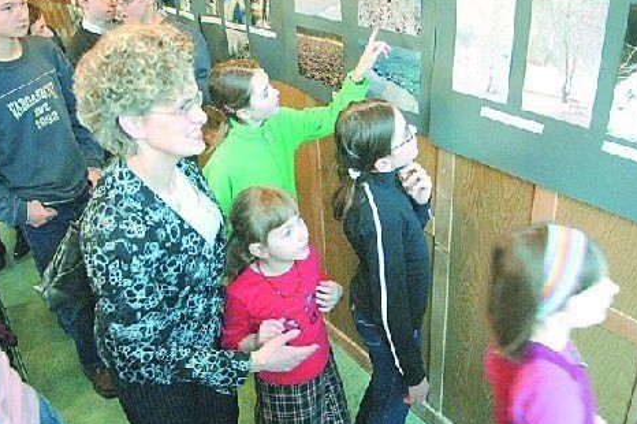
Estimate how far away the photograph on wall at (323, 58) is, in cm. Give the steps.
Opposite edges: (297, 26), (336, 90)
Physical size ≈ 28.9 cm
Size in the image = √((336 − 297)² + (90 − 26)²) = 75 px
Focal length ≈ 570 px
Distance = focal length × physical size / size in the image = 570 × 28.9 / 75 = 219.6 cm
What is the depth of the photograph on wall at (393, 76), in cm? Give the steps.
Opposite edges: (403, 48), (404, 112)
Physical size ≈ 20.8 cm
Size in the image = √((404 − 403)² + (112 − 48)²) = 64 px
Distance = focal length × physical size / size in the image = 570 × 20.8 / 64 = 185.2 cm
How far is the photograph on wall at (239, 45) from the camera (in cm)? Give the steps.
Opposite edges: (237, 29), (237, 58)
Physical size ≈ 14.0 cm
Size in the image = 58 − 29 = 29 px
Distance = focal length × physical size / size in the image = 570 × 14.0 / 29 = 275.2 cm
